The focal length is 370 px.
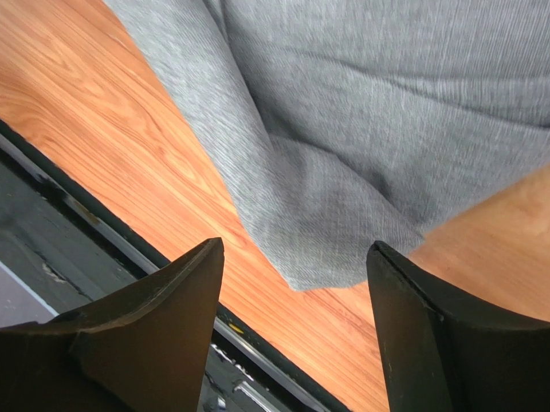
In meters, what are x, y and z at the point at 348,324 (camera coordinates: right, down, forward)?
(0.043, 0.069, 0.213)

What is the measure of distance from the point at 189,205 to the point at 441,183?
0.496 ft

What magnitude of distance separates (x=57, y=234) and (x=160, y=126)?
6.46 inches

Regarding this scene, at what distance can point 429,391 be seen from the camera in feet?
0.252

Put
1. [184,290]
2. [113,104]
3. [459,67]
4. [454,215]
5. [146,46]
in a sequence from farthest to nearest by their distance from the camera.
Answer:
[113,104] → [146,46] → [454,215] → [459,67] → [184,290]

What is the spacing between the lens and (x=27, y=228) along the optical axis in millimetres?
335

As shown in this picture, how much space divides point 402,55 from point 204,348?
0.132 m

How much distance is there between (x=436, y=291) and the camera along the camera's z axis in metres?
0.087

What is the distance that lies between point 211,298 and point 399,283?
2.61 inches

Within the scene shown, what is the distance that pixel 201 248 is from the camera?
13.4cm

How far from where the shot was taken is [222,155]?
17.0cm

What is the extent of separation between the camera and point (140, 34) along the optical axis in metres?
0.182

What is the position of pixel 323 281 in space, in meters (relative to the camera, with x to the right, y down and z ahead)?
(0.023, 0.036, 0.174)

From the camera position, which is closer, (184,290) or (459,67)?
(184,290)

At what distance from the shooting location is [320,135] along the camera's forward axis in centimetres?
17.0

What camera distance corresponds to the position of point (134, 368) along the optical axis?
0.072 meters

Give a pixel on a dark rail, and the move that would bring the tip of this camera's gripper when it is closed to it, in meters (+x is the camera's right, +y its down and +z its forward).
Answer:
(10, 214), offset (-0.244, -0.009, 0.191)

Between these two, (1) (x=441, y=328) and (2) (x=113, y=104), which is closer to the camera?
(1) (x=441, y=328)
